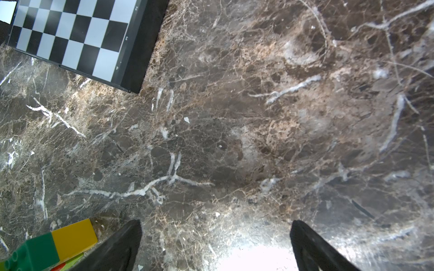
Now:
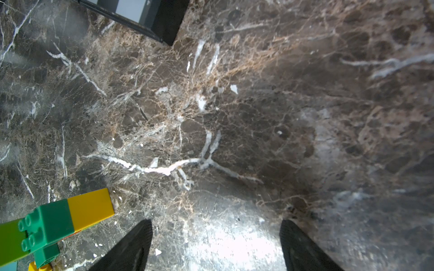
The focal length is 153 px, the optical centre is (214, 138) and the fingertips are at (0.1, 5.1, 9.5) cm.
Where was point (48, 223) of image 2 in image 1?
[35, 256]
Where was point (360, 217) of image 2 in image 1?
[277, 195]
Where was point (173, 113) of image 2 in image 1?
[144, 144]
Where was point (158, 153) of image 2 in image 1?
[134, 178]
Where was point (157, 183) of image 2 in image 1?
[135, 204]
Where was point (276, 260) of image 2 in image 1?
[231, 243]
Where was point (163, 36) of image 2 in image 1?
[130, 88]
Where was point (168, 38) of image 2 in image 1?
[135, 88]
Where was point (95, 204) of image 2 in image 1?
[79, 233]
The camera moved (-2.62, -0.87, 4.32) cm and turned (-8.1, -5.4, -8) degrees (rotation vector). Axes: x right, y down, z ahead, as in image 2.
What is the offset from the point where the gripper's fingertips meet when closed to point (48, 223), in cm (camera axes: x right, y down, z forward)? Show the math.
In image 1: (35, 256)
Lens distortion: small, but non-square pixels can throw off triangulation
Estimated depth: about 13.3 cm
Right of the camera: about -14.5 cm
Down from the camera: about 6.9 cm
Offset = (right, down, depth) - fingertips = (-14.5, 6.9, 13.3) - (0.1, 5.1, 9.5) = (-14.6, 1.8, 3.8) cm
Would the fingertips close on that exact spot? no
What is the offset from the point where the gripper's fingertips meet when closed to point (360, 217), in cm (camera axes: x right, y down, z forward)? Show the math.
In image 1: (277, 195)
Lens distortion: small
Without the rotation = (277, 195) rotated by (8.1, 5.4, 8) degrees = (284, 182)
Disparity in x = 284 - 360 = -76 px
Pixels from centre = 284 - 214 = 70 px
Depth = (focal length * move right - pixels from centre * move ahead) / disparity = (153 * (-2.62) - 70 * 4.32) / (-76) = (-400.86 - 302.4) / (-76) = -703.26 / (-76) = 9.3 cm
Right of the camera: about 8.9 cm
Down from the camera: about 4.5 cm
Offset = (right, down, depth) - fingertips = (8.9, 4.5, 9.3) - (0.1, 5.1, 9.5) = (8.8, -0.6, -0.2) cm
Would the fingertips close on that exact spot? no
